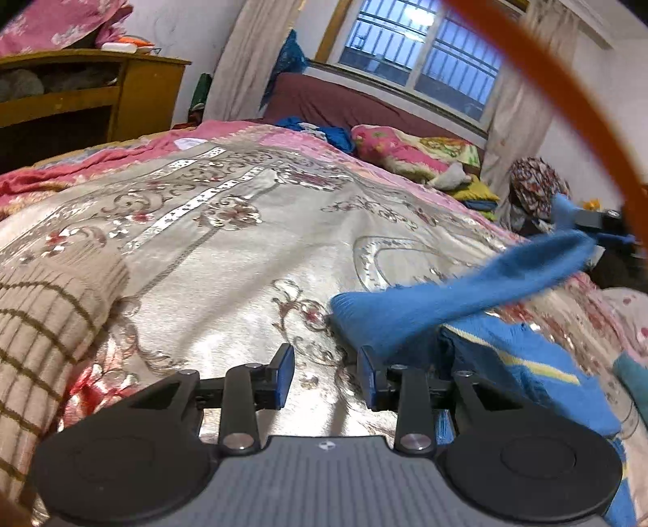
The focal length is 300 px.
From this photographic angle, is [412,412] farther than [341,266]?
No

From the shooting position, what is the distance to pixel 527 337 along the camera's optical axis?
0.344 m

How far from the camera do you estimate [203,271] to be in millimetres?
251

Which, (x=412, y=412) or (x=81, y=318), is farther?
(x=81, y=318)

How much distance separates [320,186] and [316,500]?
585 millimetres

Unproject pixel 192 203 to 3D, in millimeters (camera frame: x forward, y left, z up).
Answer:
(344, 168, 98)

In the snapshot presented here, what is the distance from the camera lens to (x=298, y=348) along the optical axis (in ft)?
0.688

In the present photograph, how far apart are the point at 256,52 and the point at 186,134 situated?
5.046ft

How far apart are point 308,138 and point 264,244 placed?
3.178 feet

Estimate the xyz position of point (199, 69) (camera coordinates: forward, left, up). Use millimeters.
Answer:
(1633, 912, 1526)

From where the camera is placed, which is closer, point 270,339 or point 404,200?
point 270,339

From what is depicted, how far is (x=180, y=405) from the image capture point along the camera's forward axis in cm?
7.1

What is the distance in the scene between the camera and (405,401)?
3.07 inches

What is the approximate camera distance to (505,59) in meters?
1.563

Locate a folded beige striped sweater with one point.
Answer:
(45, 328)

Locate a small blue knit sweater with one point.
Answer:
(527, 365)

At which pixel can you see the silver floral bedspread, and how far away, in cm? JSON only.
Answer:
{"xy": [243, 251], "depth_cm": 29.9}

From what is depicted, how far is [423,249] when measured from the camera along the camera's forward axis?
0.479m

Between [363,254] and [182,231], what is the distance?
21.2cm

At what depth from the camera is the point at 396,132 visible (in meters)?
1.643
